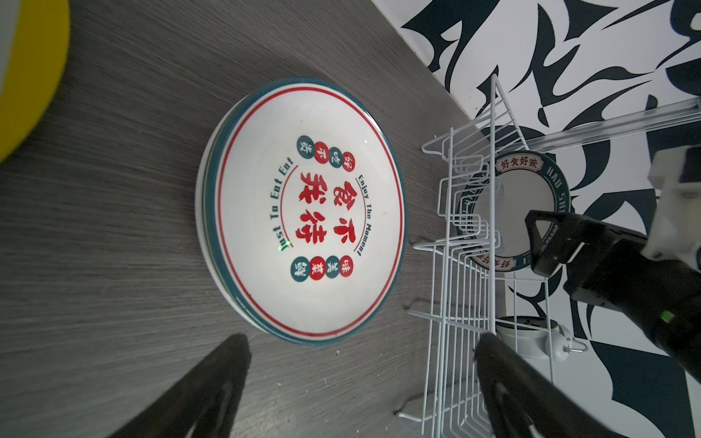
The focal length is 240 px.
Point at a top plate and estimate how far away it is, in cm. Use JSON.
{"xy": [303, 195], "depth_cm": 20.9}
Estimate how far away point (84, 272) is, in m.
0.125
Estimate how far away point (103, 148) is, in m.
0.134
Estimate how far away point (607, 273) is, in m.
0.213
